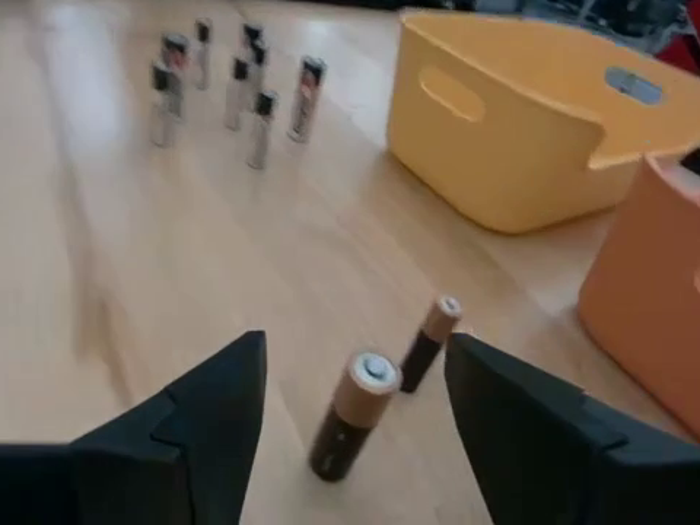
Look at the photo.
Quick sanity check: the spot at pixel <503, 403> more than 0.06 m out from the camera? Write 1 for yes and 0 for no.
1
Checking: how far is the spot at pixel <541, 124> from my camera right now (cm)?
Estimated at 21.9 cm.
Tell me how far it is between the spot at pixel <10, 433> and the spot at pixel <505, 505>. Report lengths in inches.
The distance is about 5.1 in.
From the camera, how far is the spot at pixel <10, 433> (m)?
0.125 m or so.
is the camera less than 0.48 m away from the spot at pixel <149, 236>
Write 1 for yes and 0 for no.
1
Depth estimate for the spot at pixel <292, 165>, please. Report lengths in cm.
27.5 cm.
